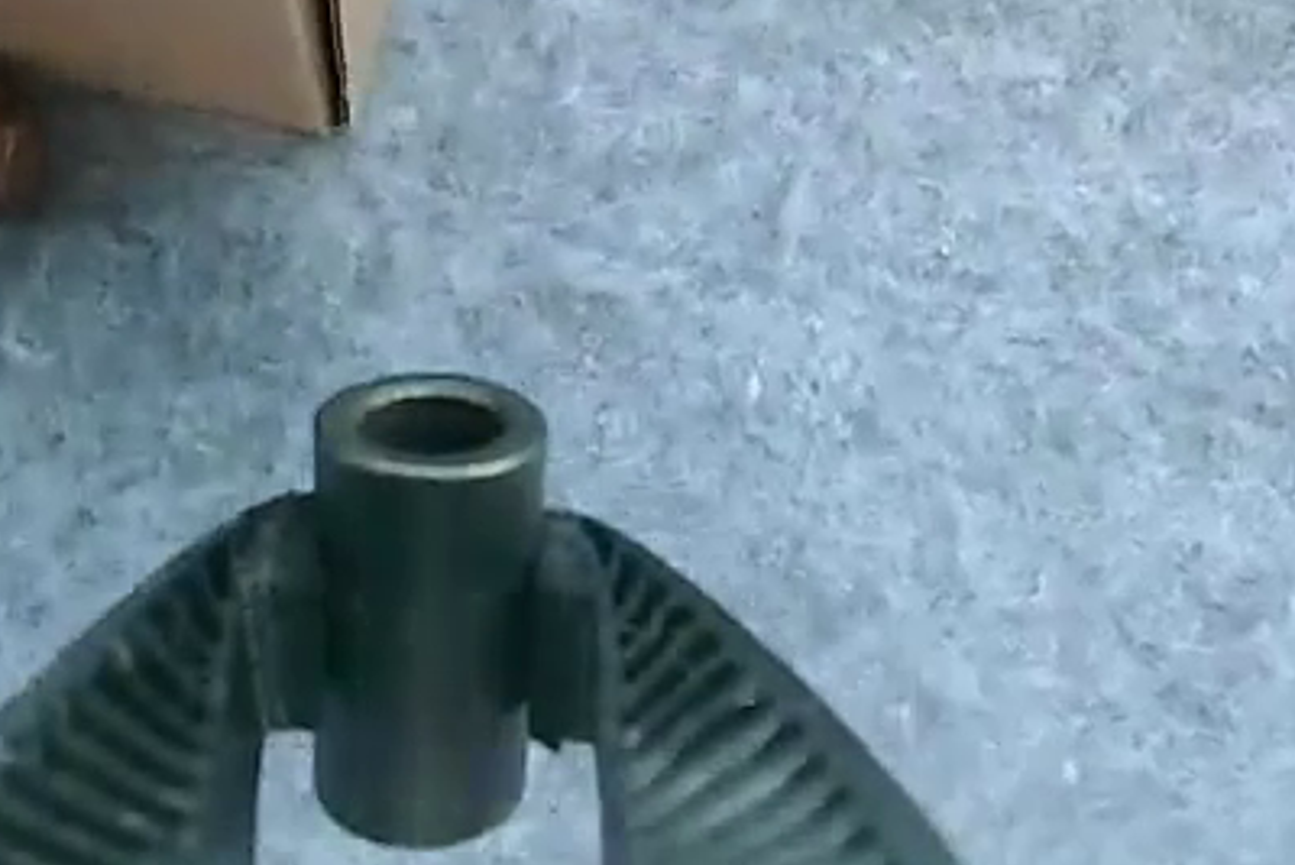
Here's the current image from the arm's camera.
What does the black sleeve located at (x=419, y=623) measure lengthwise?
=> I make the black sleeve located at (x=419, y=623) about 0.040m.
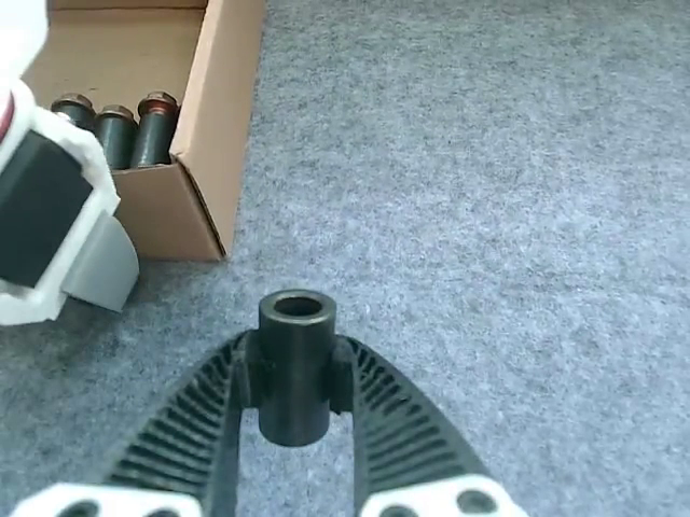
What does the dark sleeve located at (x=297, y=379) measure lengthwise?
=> I make the dark sleeve located at (x=297, y=379) about 0.040m.
